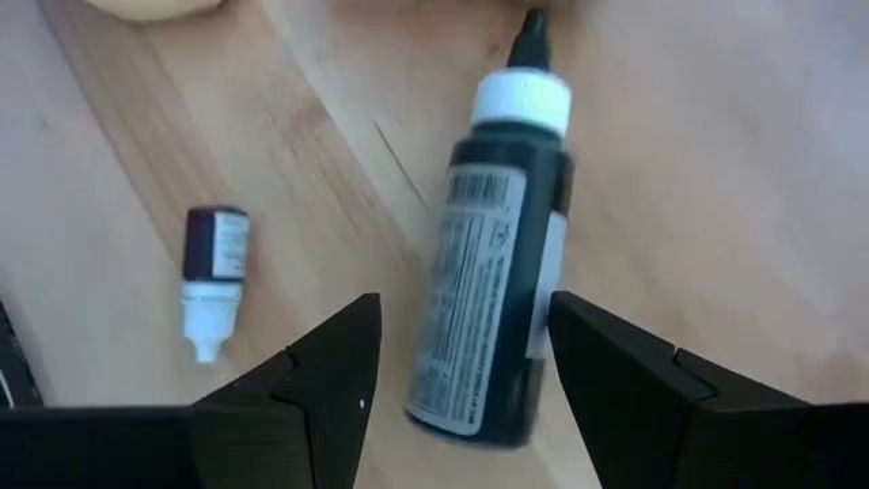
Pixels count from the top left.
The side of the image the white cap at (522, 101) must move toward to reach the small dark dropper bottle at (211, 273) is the left.
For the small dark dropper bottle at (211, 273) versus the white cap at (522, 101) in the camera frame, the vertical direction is down.
